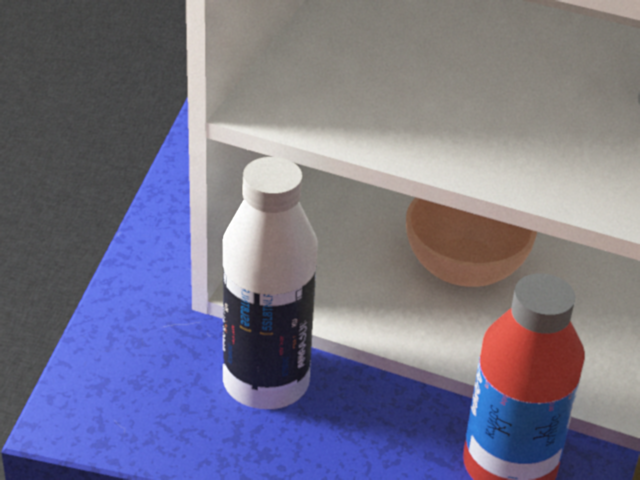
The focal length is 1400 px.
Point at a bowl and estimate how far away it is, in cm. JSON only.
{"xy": [465, 244], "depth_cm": 89.2}
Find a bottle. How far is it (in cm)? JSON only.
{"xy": [525, 385], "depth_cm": 70.0}
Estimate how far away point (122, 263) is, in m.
0.885
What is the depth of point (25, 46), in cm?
243.8
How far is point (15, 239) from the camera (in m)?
2.052
